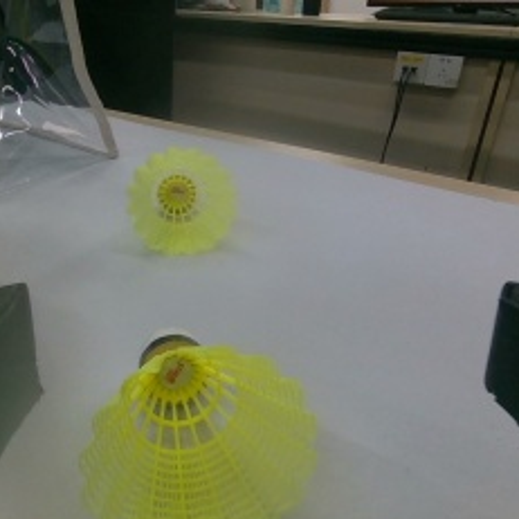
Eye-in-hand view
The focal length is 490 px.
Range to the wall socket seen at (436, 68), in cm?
126.8cm
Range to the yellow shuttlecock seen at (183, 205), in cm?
29.8cm
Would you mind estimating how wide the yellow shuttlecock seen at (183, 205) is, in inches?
2.5in
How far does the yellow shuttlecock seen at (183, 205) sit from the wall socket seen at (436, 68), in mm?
1237mm
